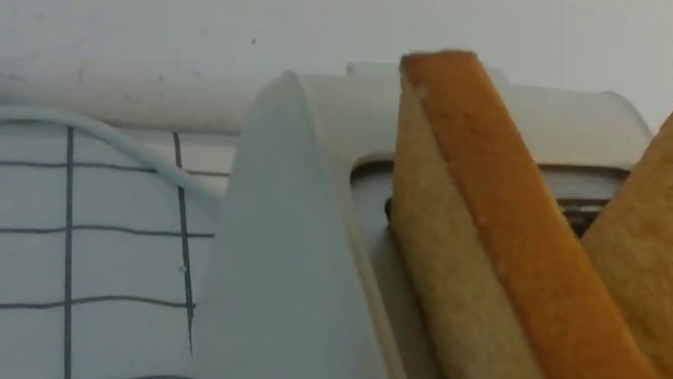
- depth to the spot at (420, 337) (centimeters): 17.5
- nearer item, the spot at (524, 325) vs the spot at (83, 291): spot at (524, 325)
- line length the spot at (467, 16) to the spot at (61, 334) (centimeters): 24.0
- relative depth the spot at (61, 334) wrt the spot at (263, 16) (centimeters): -7.1
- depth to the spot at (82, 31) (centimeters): 42.1
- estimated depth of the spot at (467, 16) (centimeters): 43.5
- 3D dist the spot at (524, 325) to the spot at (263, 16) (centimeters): 31.8
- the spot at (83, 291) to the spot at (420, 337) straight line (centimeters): 23.1
